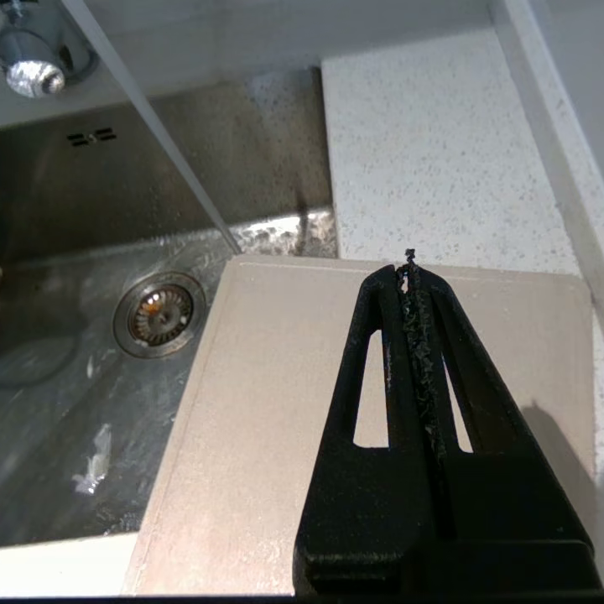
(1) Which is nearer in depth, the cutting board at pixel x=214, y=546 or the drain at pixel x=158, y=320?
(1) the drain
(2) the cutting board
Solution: 2
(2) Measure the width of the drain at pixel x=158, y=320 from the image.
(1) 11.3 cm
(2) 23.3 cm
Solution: 1
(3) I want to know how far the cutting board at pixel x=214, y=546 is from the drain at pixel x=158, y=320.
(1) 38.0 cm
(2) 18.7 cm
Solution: 1
